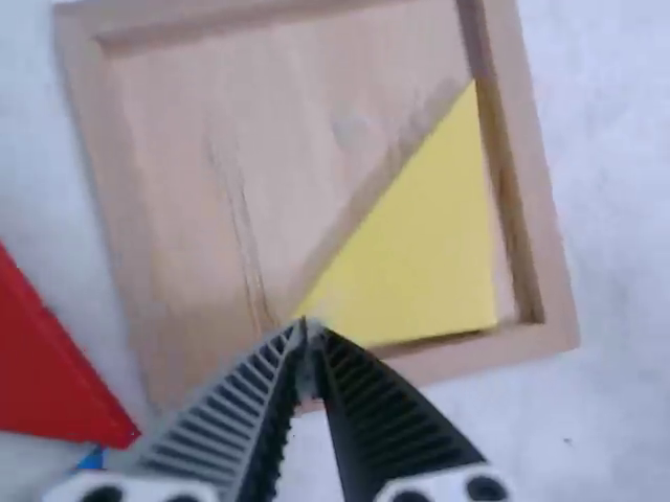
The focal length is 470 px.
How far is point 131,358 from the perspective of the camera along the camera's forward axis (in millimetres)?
134

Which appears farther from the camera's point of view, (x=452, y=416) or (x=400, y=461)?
(x=452, y=416)

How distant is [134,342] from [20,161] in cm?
5.8

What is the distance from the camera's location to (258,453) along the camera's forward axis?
0.085 m

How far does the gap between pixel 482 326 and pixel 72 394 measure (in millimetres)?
115

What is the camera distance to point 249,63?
5.26 inches

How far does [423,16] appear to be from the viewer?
0.453 ft

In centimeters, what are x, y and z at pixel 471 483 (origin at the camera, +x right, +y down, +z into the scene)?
(2.1, 3.6, 7.4)

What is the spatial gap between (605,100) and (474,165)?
0.149 feet

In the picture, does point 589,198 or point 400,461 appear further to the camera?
point 589,198

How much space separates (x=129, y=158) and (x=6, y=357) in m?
0.061

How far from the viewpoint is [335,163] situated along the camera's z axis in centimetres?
13.7

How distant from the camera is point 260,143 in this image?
0.134 metres

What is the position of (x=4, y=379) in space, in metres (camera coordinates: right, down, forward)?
(-0.086, 0.033, 0.123)

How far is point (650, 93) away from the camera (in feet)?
0.472

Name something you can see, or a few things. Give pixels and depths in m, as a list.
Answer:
- tray [518,209]: 0.135 m

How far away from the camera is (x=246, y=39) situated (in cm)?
13.3
